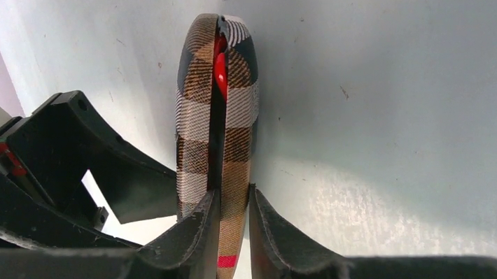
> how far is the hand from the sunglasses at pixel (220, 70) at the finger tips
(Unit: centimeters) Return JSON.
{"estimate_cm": 6.1}
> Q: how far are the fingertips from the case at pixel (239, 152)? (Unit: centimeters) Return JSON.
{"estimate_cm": 2.7}
